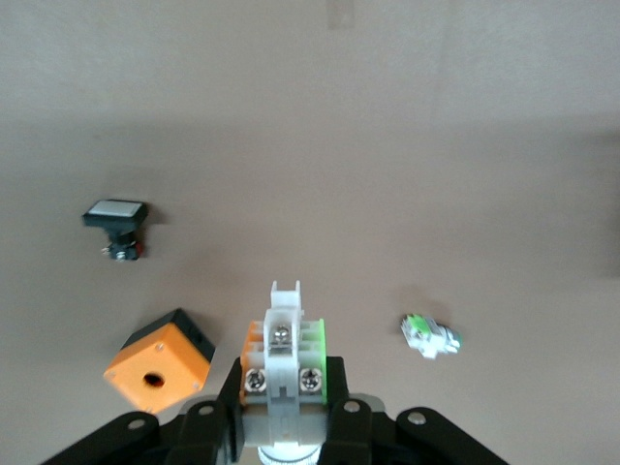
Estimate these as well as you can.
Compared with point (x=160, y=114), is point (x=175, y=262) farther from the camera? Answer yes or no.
Yes

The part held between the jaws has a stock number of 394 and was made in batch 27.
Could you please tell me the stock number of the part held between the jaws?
Stock number 394.

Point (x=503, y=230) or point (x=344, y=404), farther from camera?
Point (x=503, y=230)

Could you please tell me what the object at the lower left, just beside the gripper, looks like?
It is an orange and black block with a dark round hole in its front face.

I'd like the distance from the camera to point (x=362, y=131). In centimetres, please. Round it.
About 36 cm

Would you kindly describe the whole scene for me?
A black gripper at the bottom of the picture is holding a mostly white part with screws and orange and green sides. On the plain, light surface around it are an orange and black block, a black piece with a pale square top, and a small white and green part.

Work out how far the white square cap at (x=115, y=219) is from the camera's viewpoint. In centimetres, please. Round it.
About 35 cm

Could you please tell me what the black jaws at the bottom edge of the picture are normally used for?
They are normally used to grasp and hold objects.

